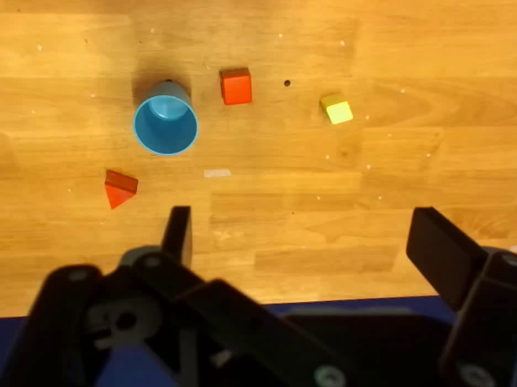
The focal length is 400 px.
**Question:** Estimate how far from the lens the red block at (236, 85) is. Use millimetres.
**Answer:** 532 millimetres

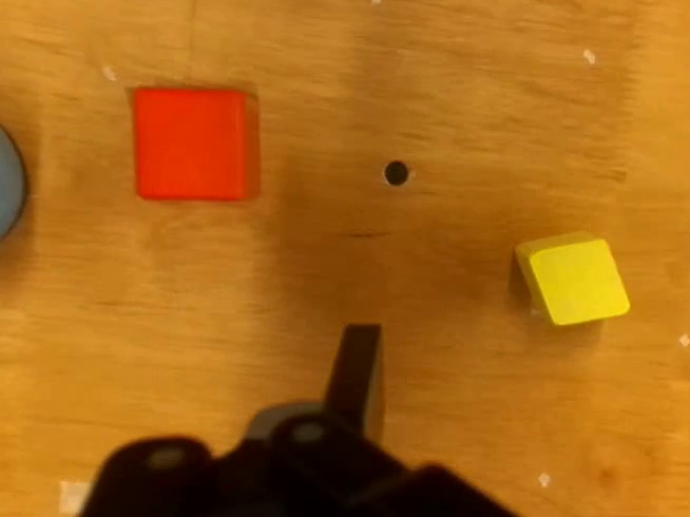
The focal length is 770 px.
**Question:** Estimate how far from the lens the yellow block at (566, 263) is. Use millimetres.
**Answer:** 303 millimetres

